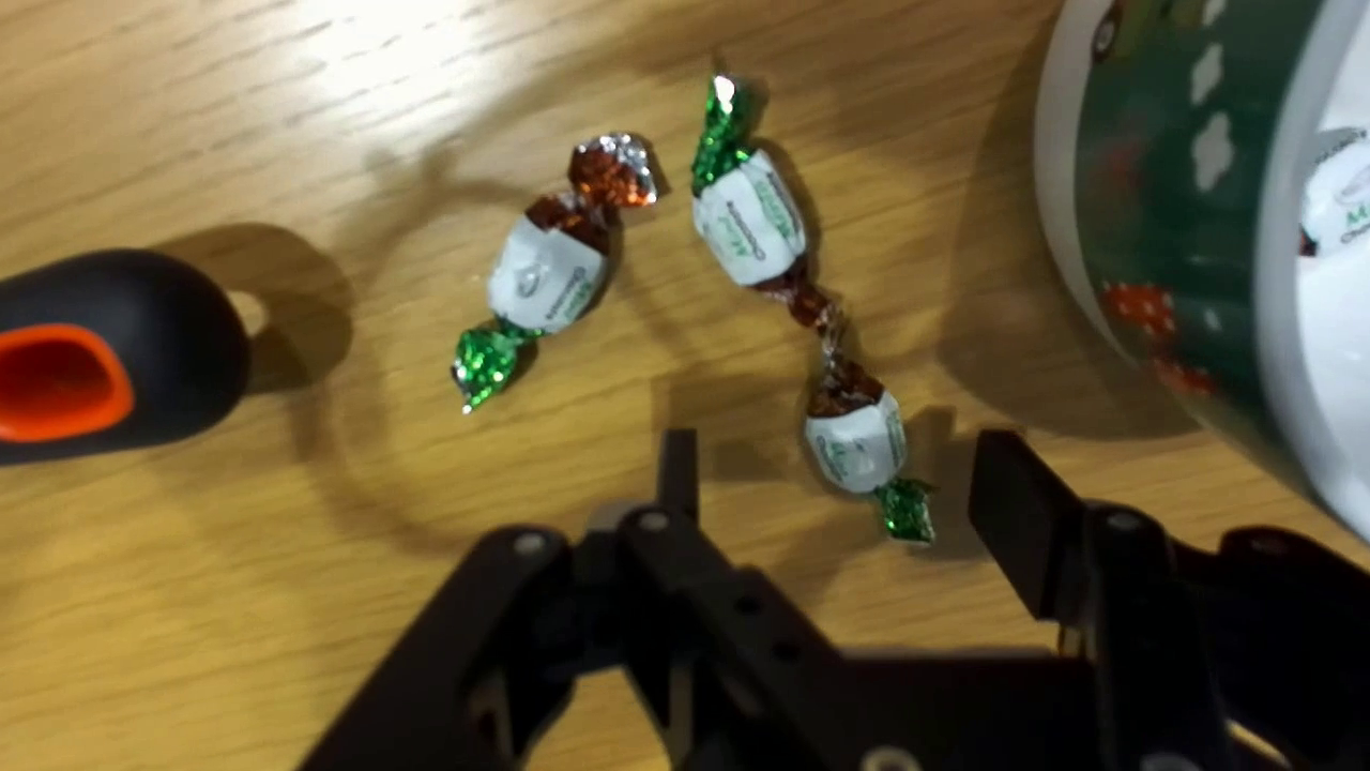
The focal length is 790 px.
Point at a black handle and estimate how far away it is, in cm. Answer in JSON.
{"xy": [118, 353], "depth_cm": 13.2}
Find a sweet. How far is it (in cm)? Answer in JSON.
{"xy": [1342, 199], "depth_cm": 14.8}
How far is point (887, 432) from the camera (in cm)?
16.8
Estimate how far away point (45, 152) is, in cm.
15.8
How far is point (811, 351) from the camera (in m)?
0.176
